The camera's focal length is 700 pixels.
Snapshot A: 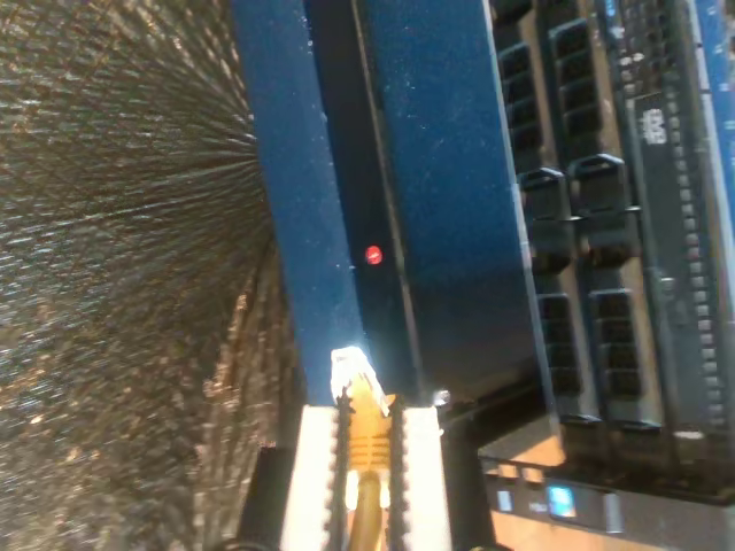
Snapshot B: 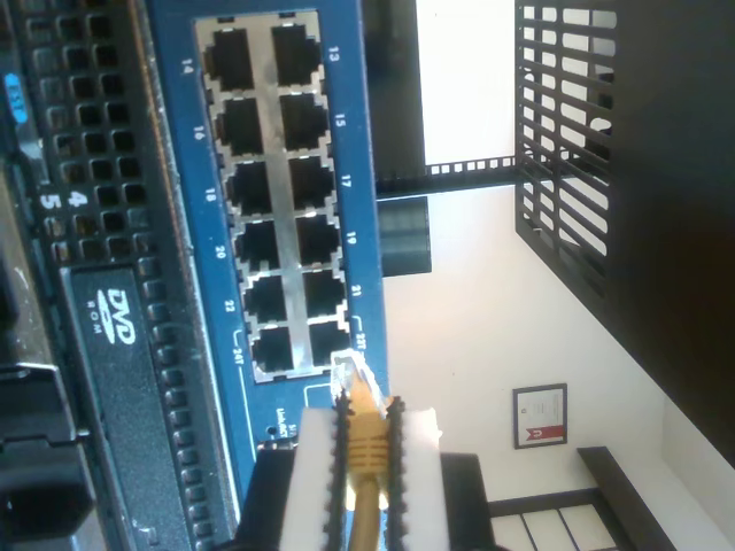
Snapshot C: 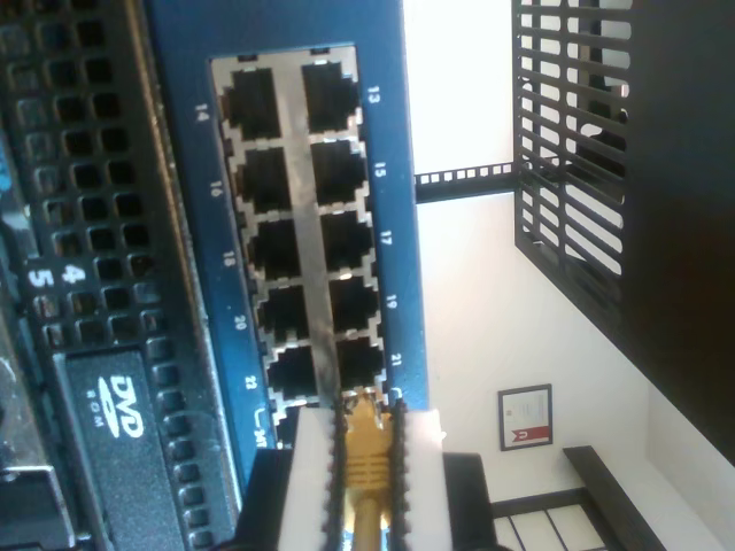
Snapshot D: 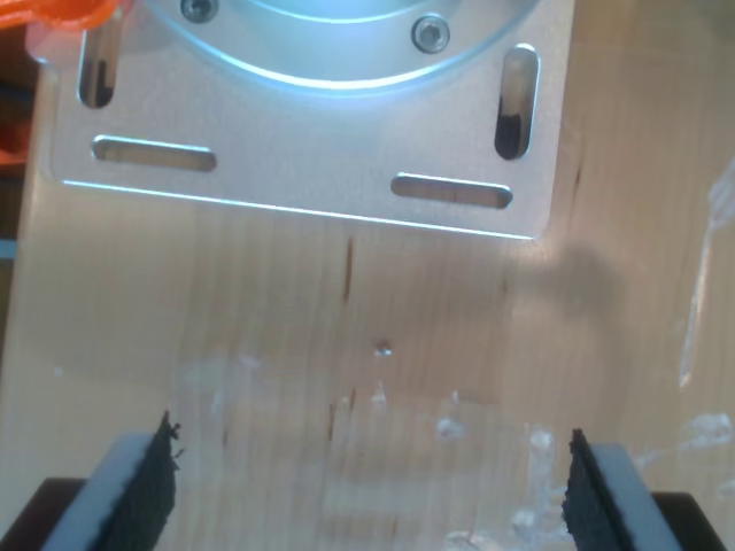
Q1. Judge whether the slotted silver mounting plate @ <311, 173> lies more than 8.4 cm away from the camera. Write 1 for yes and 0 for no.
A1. 1

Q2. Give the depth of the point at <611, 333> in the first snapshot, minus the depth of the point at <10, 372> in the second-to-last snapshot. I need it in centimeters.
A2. 17.4

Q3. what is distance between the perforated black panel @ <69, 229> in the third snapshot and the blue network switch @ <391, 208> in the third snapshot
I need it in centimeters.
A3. 5.9

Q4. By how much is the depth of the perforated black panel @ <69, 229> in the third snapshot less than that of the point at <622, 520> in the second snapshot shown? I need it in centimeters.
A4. 267.7

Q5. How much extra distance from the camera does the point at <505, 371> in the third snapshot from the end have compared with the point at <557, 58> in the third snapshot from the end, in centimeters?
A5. 255.0

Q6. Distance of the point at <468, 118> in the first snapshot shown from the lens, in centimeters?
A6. 51.9

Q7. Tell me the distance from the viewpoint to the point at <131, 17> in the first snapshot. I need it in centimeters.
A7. 31.2

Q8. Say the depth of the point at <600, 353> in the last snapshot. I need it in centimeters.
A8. 18.6

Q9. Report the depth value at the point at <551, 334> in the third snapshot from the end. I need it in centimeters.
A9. 294.1

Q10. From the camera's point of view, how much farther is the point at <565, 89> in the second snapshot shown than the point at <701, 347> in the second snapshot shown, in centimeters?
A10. 14.1

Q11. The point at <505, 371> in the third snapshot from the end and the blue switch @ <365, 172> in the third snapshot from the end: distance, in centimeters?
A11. 293.7

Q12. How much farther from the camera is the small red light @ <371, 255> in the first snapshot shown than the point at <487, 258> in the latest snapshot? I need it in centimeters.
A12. 23.7

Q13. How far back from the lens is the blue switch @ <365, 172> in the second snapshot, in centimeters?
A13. 16.4

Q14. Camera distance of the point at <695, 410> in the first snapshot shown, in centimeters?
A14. 28.2

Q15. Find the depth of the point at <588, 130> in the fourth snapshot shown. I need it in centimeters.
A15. 18.5

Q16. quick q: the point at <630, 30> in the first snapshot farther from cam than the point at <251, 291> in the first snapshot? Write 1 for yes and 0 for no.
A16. 0

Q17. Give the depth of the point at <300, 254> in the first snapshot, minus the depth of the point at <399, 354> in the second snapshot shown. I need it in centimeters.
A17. -248.4

